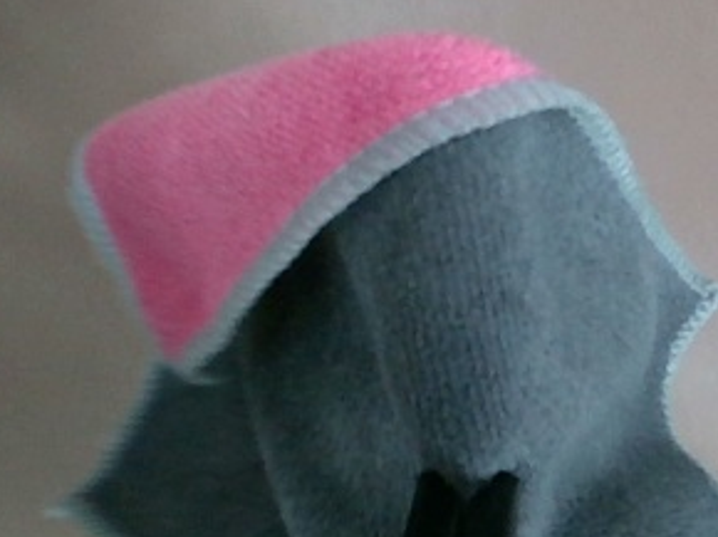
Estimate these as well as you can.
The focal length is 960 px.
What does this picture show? A grey cloth with a pink side folded over at the top, with the dark tips of a gripper at the bottom edge of the view.
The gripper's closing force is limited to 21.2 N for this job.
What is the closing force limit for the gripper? 21.2 N
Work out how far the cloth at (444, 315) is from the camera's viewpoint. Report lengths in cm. 14.8 cm from the camera.
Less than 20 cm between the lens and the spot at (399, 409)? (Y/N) Y
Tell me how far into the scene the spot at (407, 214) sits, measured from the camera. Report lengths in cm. About 14.7 cm.
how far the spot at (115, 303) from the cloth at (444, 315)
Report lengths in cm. ~35.3 cm
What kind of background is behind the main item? A plain beige-brown surface
